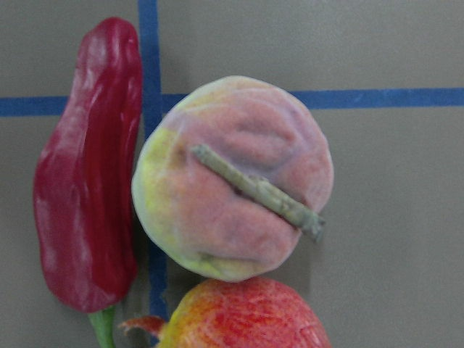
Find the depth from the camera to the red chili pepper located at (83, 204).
The camera is separated from the red chili pepper located at (83, 204) by 143 mm.

